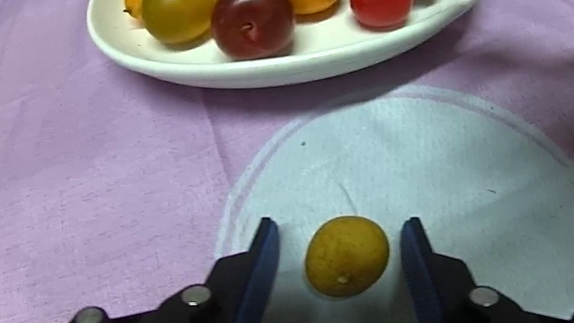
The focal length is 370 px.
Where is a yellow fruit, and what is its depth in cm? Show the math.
Location: (347, 256)
Edges: (307, 246), (386, 268)
Apparent size = √((386 − 307)² + (268 − 246)²) = 82 px
Actual size ≈ 2.5 cm
Depth = focal length × actual size / apparent size = 370 × 2.5 / 82 = 11.3 cm
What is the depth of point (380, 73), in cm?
17.2
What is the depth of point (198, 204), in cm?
13.7
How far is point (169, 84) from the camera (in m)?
0.176
